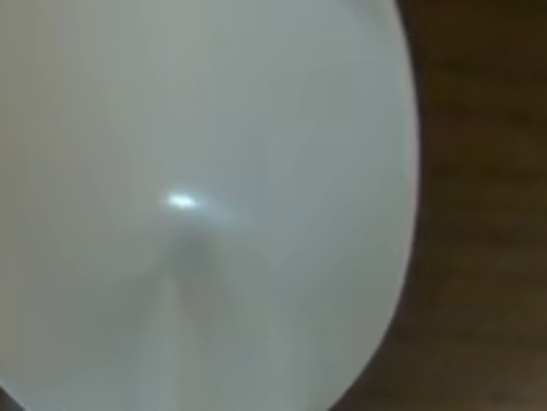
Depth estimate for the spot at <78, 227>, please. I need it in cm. 7.1 centimeters.
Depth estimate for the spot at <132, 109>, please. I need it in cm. 6.8 centimeters.
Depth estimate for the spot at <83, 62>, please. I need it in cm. 6.6 centimeters.
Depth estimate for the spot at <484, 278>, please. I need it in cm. 8.5 centimeters.
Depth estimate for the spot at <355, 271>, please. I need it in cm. 7.8 centimeters.
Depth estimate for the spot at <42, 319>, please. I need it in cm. 7.4 centimeters.
